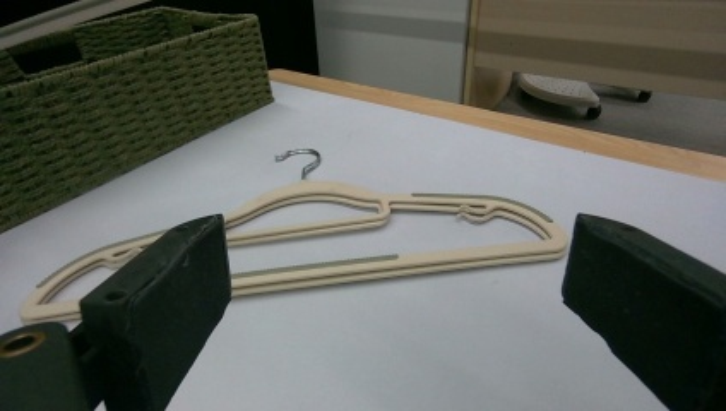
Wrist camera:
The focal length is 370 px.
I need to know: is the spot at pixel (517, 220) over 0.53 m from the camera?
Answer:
nope
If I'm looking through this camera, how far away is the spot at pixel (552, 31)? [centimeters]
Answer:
127.0 cm
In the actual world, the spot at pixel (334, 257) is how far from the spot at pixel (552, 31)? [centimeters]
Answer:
134.4 cm
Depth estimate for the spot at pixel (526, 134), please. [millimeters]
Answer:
473 mm
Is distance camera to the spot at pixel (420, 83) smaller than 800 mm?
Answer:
nope
